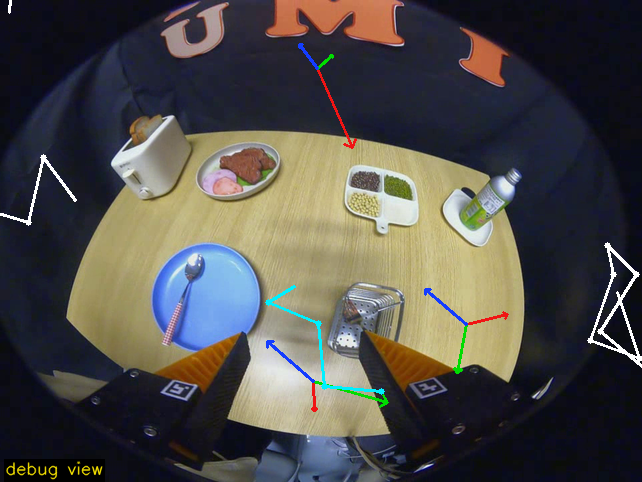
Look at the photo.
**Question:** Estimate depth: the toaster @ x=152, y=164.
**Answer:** 0.336 m

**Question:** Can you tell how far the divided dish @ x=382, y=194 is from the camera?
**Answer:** 0.418 m

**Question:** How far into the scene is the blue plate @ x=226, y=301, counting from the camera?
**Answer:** 0.312 m

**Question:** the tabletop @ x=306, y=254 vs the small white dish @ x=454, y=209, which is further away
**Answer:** The small white dish

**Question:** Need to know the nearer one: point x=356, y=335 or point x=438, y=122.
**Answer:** Point x=356, y=335

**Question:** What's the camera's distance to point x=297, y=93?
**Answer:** 0.482 m

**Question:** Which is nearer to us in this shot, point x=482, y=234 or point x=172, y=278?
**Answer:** Point x=172, y=278

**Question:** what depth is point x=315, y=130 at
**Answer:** 0.603 m

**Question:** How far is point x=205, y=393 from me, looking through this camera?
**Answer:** 0.062 m

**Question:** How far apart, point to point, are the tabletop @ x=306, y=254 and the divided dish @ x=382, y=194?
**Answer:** 0.206 m

